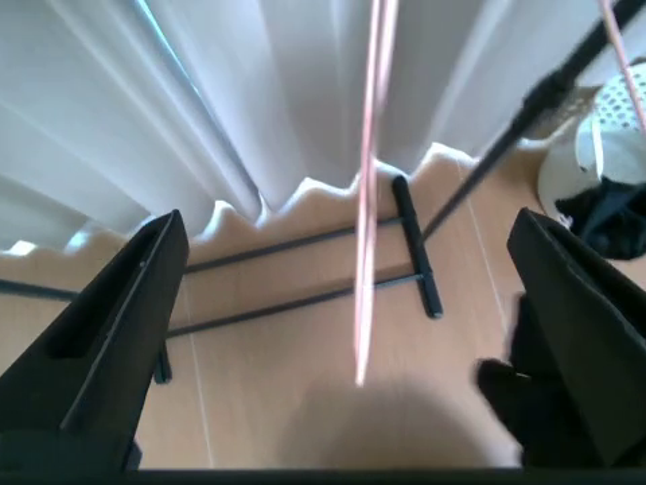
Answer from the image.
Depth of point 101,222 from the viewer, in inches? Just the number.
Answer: 46.2
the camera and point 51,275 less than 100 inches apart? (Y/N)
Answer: Y
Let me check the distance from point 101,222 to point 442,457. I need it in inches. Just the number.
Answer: 42.7
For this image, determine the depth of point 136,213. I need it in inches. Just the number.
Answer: 46.5
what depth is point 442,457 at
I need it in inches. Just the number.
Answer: 43.8
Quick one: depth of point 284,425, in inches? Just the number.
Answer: 45.6
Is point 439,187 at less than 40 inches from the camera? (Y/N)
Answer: N
